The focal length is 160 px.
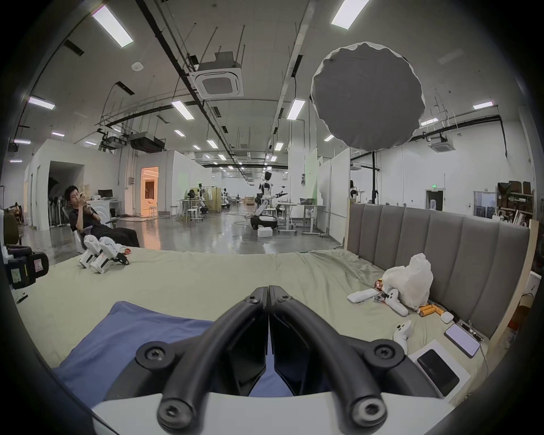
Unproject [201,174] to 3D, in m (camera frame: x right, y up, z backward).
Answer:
(-3.384, 2.107, -7.064)

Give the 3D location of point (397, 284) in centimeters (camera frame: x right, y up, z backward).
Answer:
(46.4, -24.8, -44.6)

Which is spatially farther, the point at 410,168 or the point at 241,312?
the point at 410,168

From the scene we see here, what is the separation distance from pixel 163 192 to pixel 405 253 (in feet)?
25.172

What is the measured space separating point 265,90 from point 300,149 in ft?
8.653

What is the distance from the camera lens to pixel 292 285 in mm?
654

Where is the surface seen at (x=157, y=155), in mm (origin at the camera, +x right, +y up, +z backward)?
(-5210, 2850, -5719)

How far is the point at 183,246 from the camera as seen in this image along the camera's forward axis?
280.4 cm

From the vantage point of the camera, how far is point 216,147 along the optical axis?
710.9 cm

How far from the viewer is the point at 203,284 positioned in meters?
0.615

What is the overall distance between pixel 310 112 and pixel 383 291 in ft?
22.923

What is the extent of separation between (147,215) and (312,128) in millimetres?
7931

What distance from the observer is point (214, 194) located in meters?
6.849

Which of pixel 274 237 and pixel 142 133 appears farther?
pixel 142 133

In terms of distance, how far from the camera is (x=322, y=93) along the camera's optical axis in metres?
0.873

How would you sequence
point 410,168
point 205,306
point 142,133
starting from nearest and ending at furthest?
point 205,306 → point 142,133 → point 410,168

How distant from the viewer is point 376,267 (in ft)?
2.439

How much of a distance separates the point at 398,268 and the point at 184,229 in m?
4.659

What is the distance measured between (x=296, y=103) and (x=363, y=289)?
14.395 ft

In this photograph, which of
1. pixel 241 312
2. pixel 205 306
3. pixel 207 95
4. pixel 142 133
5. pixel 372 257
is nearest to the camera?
pixel 241 312

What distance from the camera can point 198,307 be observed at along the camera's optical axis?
1.516 ft

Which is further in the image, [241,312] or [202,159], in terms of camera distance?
[202,159]

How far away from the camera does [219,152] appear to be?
7435 mm
